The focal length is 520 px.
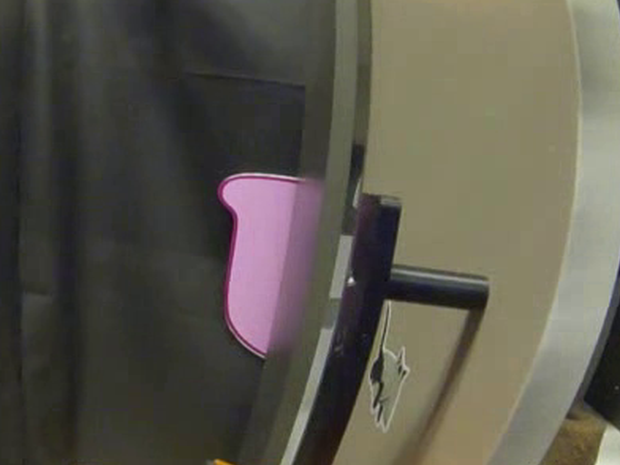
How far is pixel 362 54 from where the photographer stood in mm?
309

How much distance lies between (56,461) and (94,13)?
77.0 cm

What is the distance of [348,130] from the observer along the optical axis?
310mm

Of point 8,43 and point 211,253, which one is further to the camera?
point 211,253

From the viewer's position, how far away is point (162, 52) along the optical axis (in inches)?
24.01

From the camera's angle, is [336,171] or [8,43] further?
[8,43]

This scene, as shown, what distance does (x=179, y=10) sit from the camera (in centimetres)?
60.0

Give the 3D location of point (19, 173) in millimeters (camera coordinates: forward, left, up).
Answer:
(540, 349, 88)

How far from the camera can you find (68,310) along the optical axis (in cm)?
62.9

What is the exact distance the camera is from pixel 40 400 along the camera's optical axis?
1.965ft

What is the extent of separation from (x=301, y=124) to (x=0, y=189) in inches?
15.14

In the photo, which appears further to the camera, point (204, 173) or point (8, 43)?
point (204, 173)

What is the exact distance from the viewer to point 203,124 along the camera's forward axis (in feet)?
2.075

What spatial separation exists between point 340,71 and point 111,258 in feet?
1.567

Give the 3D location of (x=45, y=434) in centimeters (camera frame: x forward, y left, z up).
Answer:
(61.5, 36.6, -34.6)

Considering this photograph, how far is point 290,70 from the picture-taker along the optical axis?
2.056 ft

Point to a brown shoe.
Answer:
(573, 446)

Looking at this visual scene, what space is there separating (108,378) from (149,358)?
8.0cm
